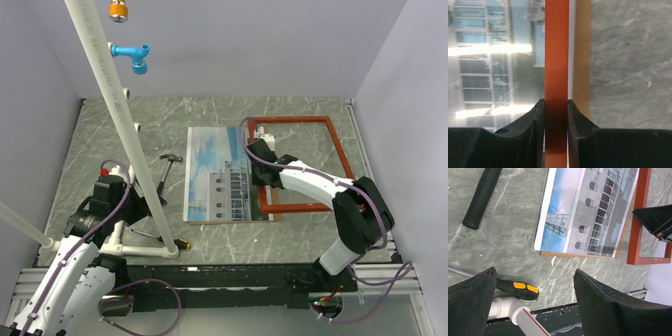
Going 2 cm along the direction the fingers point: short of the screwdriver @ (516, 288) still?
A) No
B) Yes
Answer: B
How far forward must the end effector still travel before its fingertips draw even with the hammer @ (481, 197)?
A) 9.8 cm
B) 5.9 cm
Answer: A
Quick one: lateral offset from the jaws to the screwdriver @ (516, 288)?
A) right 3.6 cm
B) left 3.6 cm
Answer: B
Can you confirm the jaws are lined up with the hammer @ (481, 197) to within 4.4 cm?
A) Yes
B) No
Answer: B
